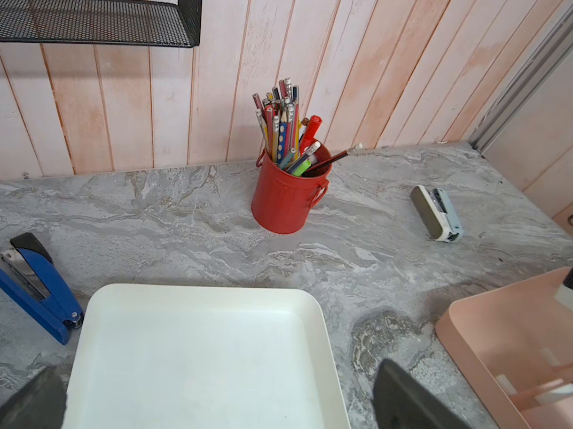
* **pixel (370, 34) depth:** 21.3in.
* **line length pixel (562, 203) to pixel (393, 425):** 32.6in.
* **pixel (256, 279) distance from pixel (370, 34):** 16.2in.
